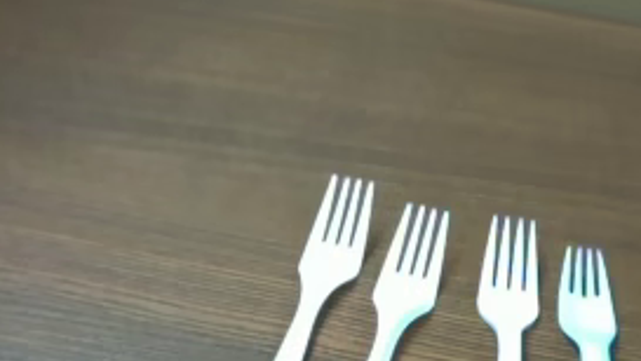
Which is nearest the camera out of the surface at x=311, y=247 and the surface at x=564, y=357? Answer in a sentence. The surface at x=564, y=357 is closer.
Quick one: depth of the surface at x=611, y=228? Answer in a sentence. I'd estimate 14.9 inches.
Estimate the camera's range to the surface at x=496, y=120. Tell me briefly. About 18.0 inches from the camera.
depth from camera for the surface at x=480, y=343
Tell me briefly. Estimated at 12.5 inches.
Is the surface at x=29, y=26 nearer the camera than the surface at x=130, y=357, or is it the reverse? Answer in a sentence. The surface at x=130, y=357 is the nearer one.
